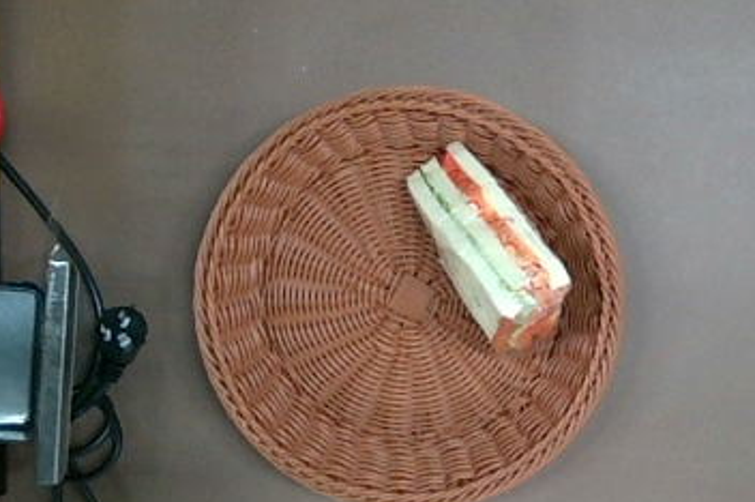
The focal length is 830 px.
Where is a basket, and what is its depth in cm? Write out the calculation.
Pixel: (314, 346)
Opposite edges: (194, 299), (623, 299)
Size in the image = 623 - 194 = 429 px
Physical size ≈ 29.4 cm
Depth = focal length * physical size / size in the image = 830 * 29.4 / 429 = 56.9 cm
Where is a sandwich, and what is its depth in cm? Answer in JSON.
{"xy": [490, 252], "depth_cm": 50.8}
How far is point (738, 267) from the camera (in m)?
0.63
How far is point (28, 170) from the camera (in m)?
0.60
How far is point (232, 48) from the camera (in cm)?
59.1
